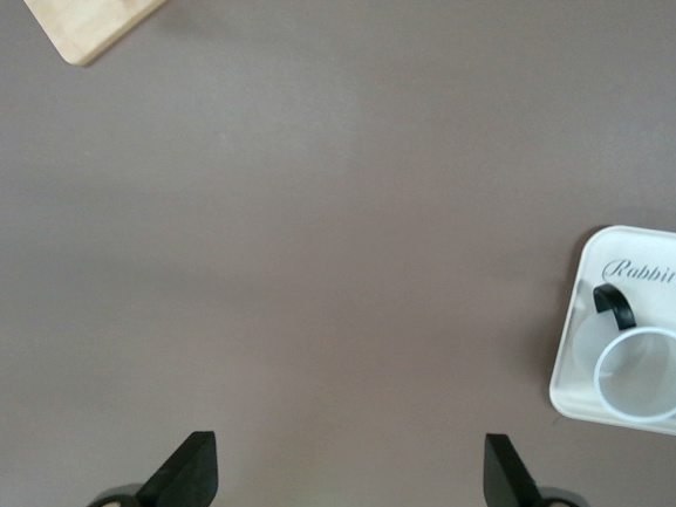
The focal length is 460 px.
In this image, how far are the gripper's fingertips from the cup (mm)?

~444 millimetres

